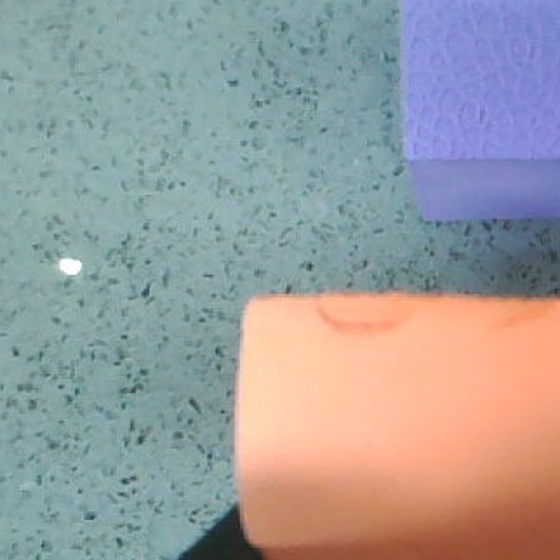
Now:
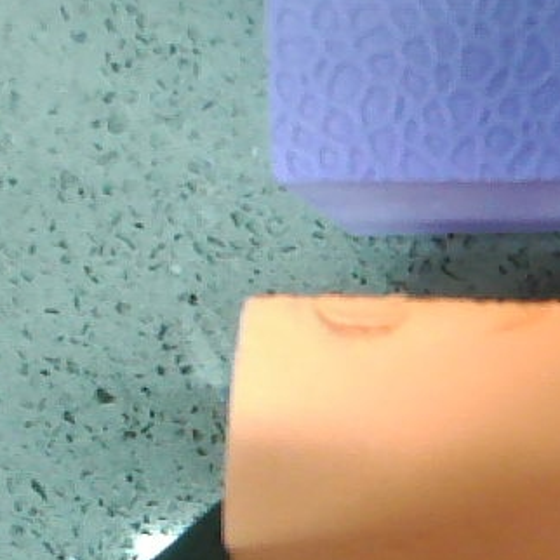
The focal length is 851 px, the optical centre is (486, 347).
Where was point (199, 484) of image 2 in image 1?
hidden
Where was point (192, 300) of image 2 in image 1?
[310, 268]
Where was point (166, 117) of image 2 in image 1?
[292, 139]
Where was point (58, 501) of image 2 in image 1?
[209, 413]
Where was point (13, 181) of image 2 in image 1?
[182, 184]
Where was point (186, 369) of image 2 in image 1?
hidden
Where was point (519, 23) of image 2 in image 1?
[554, 64]
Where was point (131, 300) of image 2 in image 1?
[265, 267]
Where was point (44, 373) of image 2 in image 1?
[201, 320]
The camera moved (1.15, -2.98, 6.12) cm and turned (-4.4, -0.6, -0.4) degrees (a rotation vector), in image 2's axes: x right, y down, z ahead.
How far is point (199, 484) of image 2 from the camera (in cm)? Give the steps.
Match in image 1: hidden, so can't triangulate
Depth by eye ≈ 16.3 cm
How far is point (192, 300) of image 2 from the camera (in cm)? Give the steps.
Match in image 1: (310, 268)
Lens distortion: small
Corrected for the turn = (310, 268) rotated by (4.4, 0.6, 0.4) degrees = (318, 201)
Shift in x = 318 − 192 = 126 px
Pixels from centre = 318 − 486 = -168 px
Depth = (focal length × move right − pixels from centre × move ahead) ÷ shift = (851 × 1.15 − (-168) × 6.12) ÷ 126 = (978.65 − (-1028.16)) ÷ 126 = 2006.81 ÷ 126 = 15.9 cm
